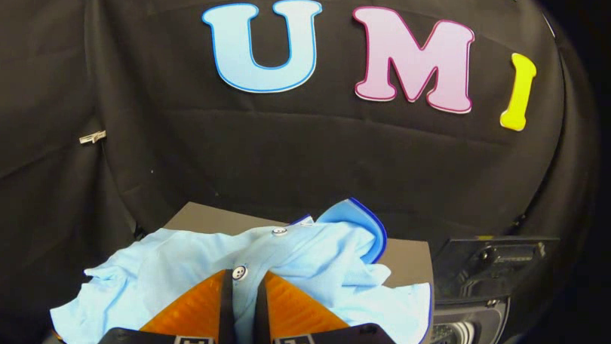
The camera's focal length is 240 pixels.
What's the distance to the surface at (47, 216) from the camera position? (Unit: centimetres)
46.5 centimetres
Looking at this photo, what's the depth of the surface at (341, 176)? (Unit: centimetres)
79.0 centimetres
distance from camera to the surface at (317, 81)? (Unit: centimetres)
63.8 centimetres
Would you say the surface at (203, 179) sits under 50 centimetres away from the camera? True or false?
False
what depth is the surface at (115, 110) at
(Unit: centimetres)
65.0 centimetres
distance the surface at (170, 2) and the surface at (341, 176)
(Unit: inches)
33.9 inches
